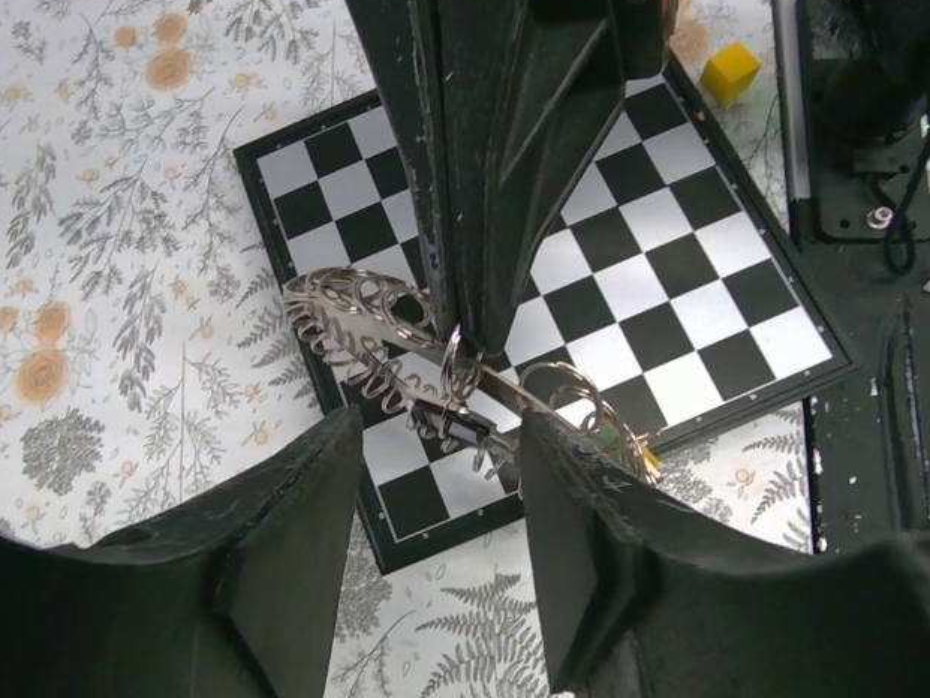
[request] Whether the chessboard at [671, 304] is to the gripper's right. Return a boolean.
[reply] true
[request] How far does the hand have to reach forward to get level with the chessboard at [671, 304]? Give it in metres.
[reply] 0.198 m
